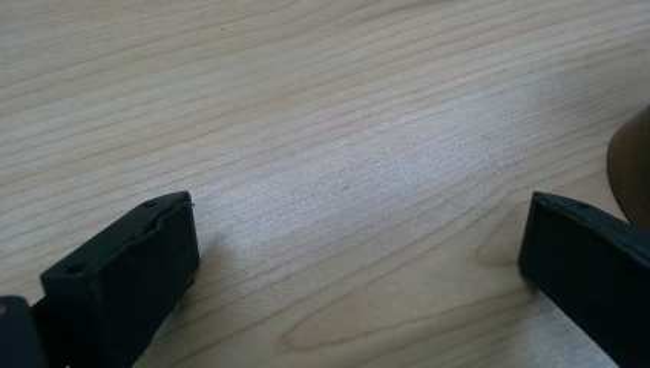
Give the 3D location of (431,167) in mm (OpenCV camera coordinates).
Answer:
(36, -6, 112)

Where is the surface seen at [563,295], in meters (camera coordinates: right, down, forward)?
(0.053, 0.025, 0.073)

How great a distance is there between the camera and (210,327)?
0.090 metres

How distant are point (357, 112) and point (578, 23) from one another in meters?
0.111

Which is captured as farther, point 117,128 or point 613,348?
point 117,128

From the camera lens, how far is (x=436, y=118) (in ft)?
0.398

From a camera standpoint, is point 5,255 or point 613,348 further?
point 5,255

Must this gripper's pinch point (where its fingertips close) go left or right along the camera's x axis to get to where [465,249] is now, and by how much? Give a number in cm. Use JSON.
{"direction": "right", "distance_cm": 3.2}

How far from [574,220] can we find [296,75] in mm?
101

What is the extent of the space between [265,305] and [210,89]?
8.3cm

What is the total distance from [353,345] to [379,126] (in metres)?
0.072

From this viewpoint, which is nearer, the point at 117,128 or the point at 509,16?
the point at 117,128

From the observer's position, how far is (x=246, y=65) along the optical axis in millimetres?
133

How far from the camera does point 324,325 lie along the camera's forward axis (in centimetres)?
9.0

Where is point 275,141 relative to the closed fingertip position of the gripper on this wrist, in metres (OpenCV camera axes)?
(-0.027, -0.022, 0.003)

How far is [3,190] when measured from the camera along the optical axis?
10.8cm

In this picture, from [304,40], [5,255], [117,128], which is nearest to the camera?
[5,255]

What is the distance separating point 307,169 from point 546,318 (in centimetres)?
8.2

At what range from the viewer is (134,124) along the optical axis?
0.120m

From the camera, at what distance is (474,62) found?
134 mm

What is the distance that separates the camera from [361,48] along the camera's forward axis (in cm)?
13.7

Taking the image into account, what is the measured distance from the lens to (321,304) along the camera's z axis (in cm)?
9.3

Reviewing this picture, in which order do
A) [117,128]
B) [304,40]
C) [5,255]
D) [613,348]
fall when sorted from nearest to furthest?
[613,348], [5,255], [117,128], [304,40]

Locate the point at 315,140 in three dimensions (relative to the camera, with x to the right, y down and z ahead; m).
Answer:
(-0.004, -0.015, 0.117)

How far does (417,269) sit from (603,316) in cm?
4.2

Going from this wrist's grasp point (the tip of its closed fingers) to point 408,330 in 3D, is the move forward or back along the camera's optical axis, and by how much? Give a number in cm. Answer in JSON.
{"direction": "back", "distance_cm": 2.4}

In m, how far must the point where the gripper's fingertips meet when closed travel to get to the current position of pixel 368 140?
0.024
